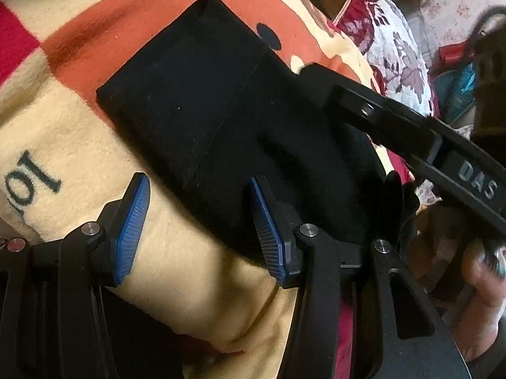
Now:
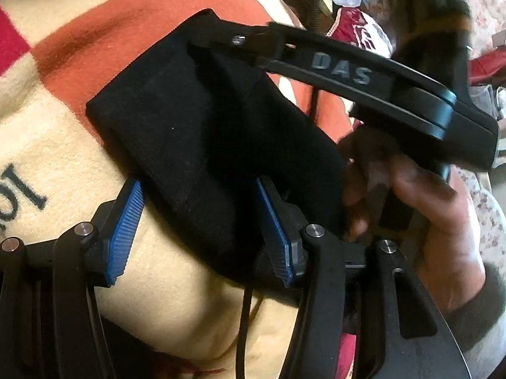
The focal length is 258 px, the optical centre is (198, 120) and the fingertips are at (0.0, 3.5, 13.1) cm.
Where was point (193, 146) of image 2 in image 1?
[200, 124]
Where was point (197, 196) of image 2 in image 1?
[205, 171]
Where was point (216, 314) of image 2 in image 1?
[234, 294]
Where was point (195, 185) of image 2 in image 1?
[203, 161]
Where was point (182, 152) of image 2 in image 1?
[189, 130]
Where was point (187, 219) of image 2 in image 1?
[197, 195]
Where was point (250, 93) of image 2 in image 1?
[256, 70]
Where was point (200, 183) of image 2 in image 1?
[208, 159]
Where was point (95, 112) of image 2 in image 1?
[105, 97]
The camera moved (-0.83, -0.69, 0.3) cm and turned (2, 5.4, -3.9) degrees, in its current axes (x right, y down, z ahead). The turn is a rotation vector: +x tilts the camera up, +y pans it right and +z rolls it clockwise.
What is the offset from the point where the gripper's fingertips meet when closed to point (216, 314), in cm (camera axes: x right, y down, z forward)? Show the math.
Match in image 1: (234, 294)
Lens distortion: large, but it mostly cancels out here
Without the rotation = (234, 294) rotated by (-2, -5.4, 3.9) degrees = (198, 307)
Parallax in x = 198 - 216 = -18 px
Pixels from centre = 198 - 198 = 0 px
Depth = (focal length · move right - pixels from centre · move ahead) / parallax = (258 · (-0.83) - 0 · 0.3) / (-18) = (-214.14 - 0) / (-18) = -214.14 / (-18) = 11.9 cm
Right of the camera ≈ 1.1 cm
Down from the camera ≈ 11.3 cm
Offset = (right, down, depth) - fingertips = (1.1, 11.3, 11.9) - (0.0, 3.5, 13.1) = (1.1, 7.8, -1.2) cm
If I closed now, would that point be between the fingertips? no
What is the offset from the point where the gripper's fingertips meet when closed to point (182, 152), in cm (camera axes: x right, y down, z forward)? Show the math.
Match in image 1: (189, 130)
Lens distortion: too large to triangulate
Estimated depth ≈ 12.7 cm
Right of the camera = (x - centre x) · depth / focal length = (182 - 198) · 12.7 / 258 = -0.8 cm
Down from the camera = (y - centre y) · depth / focal length = (152 - 120) · 12.7 / 258 = 1.6 cm
Offset = (right, down, depth) - fingertips = (-0.8, 1.6, 12.7) - (0.0, 3.5, 13.1) = (-0.8, -1.9, -0.4) cm
If I closed now, would that point be between the fingertips? no
